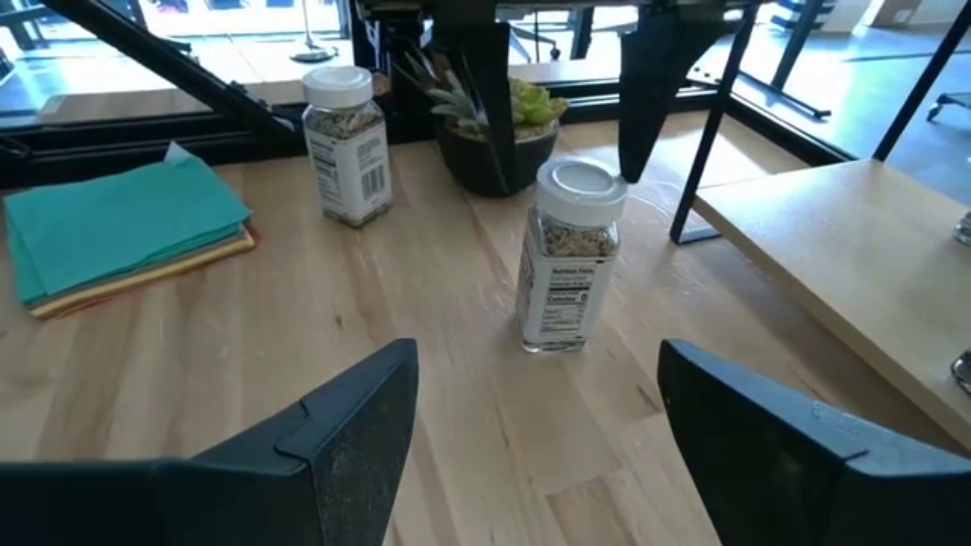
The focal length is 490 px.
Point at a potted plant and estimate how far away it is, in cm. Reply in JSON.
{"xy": [537, 111], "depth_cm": 37.7}
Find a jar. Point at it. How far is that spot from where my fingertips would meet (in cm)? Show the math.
Where the fingertips would meet: pixel (542, 357), depth ≈ 10.9 cm
Jar: pixel (571, 241), depth ≈ 23.8 cm
Ahead = object depth - fingertip depth = 23.8 - 10.9 = 12.9 cm
Right of the fingertips ≈ 2.7 cm
Down from the fingertips ≈ -3.4 cm
Distance = √(ahead² + right² + down²) = √(12.9² + 2.7² + (-3.4)²) = 13.6 cm
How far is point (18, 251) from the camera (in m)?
0.310
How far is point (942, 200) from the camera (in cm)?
37.0
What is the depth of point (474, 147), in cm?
37.4
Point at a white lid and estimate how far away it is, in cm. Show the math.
Pixel: (339, 88)
Edge pixels: (304, 87), (372, 87)
Span in pixels = 372 - 304 = 68 px
Real span ≈ 4.2 cm
Depth = focal length · real span / span in pixels = 490 · 4.2 / 68 = 30.3 cm
